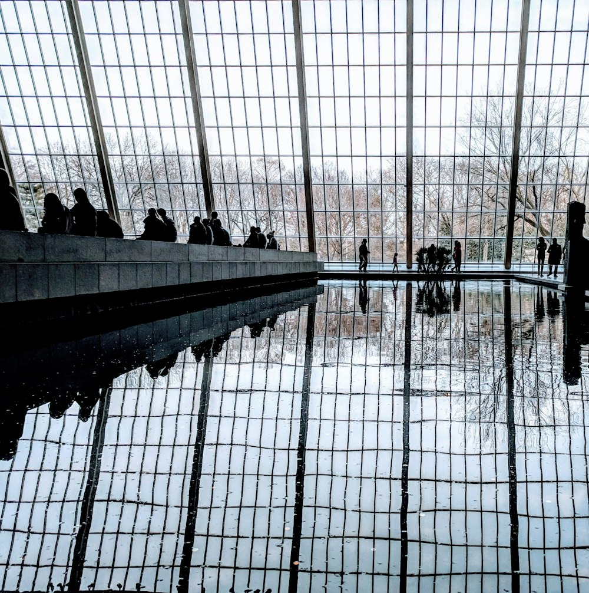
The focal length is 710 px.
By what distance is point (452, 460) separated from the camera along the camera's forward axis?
11.0ft

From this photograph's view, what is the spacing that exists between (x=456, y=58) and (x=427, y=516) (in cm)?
3078

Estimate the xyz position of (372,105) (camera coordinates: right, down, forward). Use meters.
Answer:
(3.49, -8.51, 31.81)

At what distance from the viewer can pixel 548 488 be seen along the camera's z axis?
2.96 m

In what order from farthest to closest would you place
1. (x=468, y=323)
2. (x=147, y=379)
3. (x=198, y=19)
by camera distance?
(x=198, y=19) → (x=468, y=323) → (x=147, y=379)

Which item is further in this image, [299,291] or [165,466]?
[299,291]

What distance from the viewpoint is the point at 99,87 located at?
30.5m

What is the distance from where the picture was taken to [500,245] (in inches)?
1366

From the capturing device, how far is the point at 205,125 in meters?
31.8

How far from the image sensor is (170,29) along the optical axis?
1147 inches

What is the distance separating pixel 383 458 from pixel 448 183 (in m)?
31.5

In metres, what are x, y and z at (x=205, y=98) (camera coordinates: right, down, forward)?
(-3.91, -8.65, 31.19)

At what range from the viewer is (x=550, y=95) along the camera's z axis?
3114 cm

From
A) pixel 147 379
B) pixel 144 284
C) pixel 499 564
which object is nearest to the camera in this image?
pixel 499 564

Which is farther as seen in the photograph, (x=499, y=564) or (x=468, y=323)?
(x=468, y=323)

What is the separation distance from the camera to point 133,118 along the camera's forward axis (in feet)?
102

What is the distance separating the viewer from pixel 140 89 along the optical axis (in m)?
30.6

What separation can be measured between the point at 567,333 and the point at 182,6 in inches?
922

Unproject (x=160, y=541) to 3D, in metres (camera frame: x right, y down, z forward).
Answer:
(-0.46, 0.84, 2.43)

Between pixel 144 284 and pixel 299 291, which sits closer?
pixel 144 284

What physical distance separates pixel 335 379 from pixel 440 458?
2178 mm

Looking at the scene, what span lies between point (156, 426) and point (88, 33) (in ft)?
94.2

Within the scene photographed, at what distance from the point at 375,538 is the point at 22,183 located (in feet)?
111
